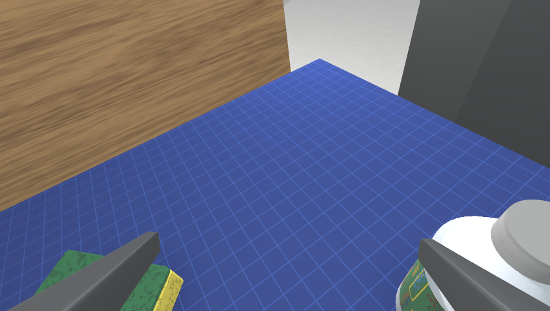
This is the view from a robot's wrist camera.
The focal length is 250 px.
The bottle: nearer than 9in to the end effector's fingertips? Return a boolean.

True

Quick check: the point at [122, 181] or the point at [319, 232], which is closer to the claw?

The point at [319, 232].

To point the jaws dead-on at the point at [374, 115], how much should they move horizontally and vertically in the gripper's frame?

Right by 5.0in / up by 1.1in.

Would the gripper still be short of the point at [374, 115] after advancing 20in in the direction it points? Return a boolean.

False

